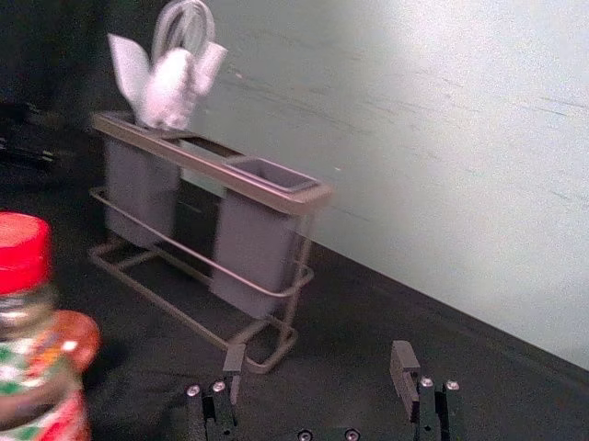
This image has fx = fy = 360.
> Need depth of pixel 276,403 from the camera.
[1] 288 millimetres
[2] 618 millimetres
1
> Please determine how far apart pixel 268,60 and pixel 107,376 are.
[1] 440 millimetres
[2] 146 millimetres
[3] 253 millimetres
[4] 765 millimetres
4
> What distance is pixel 476,230 from the camera at?
[1] 720 millimetres
[2] 452 millimetres
1
> What's the range from the camera to pixel 252,275?
[1] 295 millimetres
[2] 148 millimetres
1
> Camera-to-pixel 557,234 range?
[1] 1163 millimetres
[2] 651 millimetres
[3] 365 millimetres
2
> I'm wondering how far pixel 476,230 is from pixel 252,275.
[1] 1099 millimetres
[2] 3905 millimetres
[3] 583 millimetres
[4] 2071 millimetres
3
